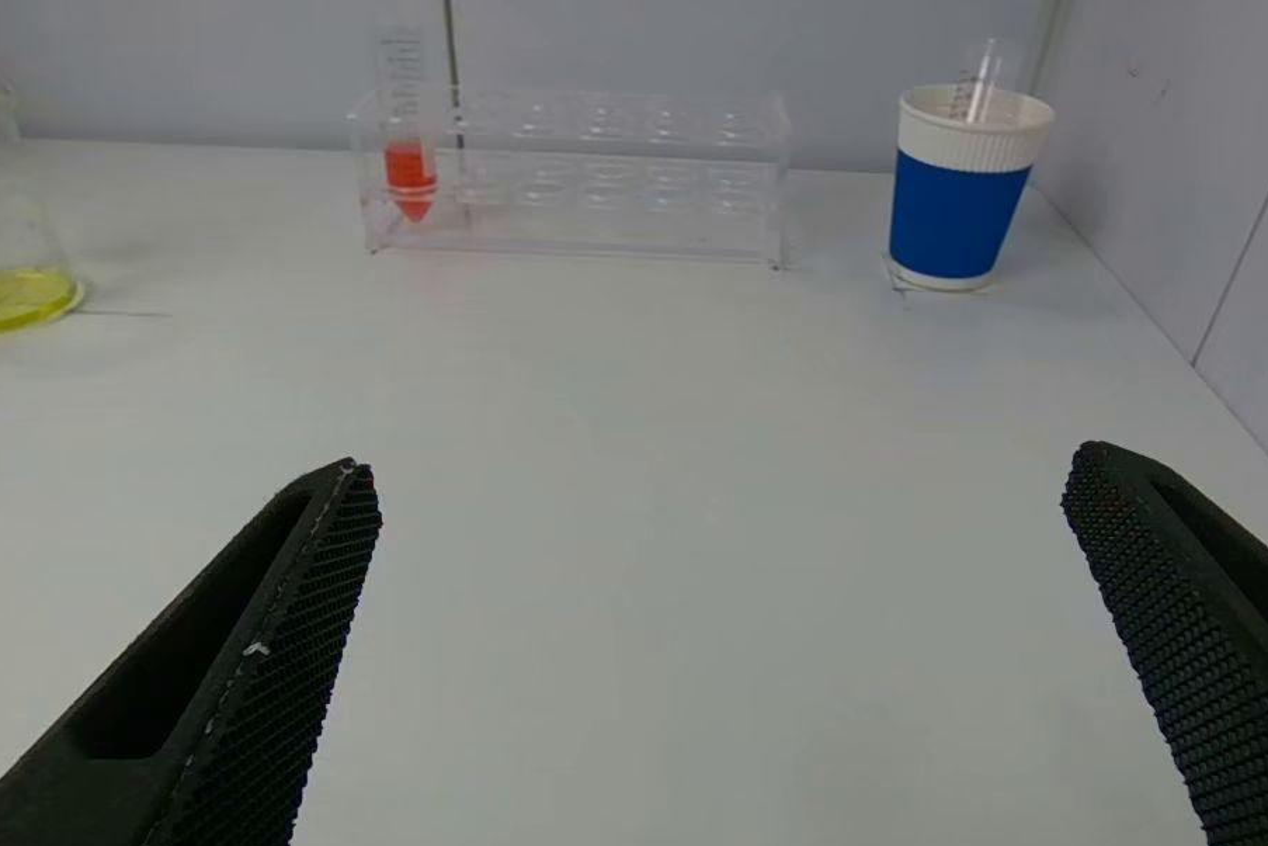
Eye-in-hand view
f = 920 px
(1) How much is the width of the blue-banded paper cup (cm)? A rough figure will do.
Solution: That'd be about 6 centimeters.
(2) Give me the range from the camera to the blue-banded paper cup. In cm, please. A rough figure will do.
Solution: The depth is 45 centimeters.
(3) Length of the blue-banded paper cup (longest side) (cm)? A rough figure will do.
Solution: My estimate is 9 centimeters.
